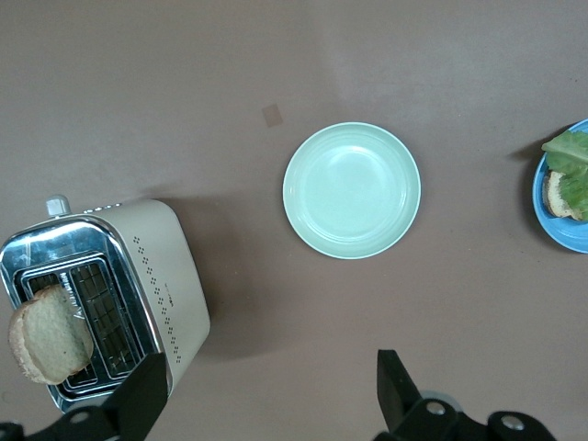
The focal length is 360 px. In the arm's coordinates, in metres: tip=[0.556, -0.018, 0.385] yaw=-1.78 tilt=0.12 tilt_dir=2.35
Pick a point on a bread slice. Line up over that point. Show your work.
Bread slice: pixel (48, 335)
Spot straight below the gripper: (307, 217)
Error right in the picture: about -0.275 m
Error up in the picture: about -0.094 m
Picture right, in the arm's axes = (cos(yaw), sin(yaw)) = (cos(-1.78), sin(-1.78)) = (-0.208, -0.978)
Picture up, in the arm's axes = (-sin(yaw), cos(yaw)) = (0.978, -0.208)
Move = error right * picture right + error up * picture up = -0.275 * (-0.208, -0.978) + (-0.094) * (0.978, -0.208) = (-0.035, 0.289) m
Goal = tip + move = (0.556, -0.018) + (-0.035, 0.289) = (0.521, 0.271) m
Length of the move = sqrt((-0.035)^2 + 0.289^2) = 0.291 m
Lined up already (within 0.02 m)? 0.291 >= 0.02, so no
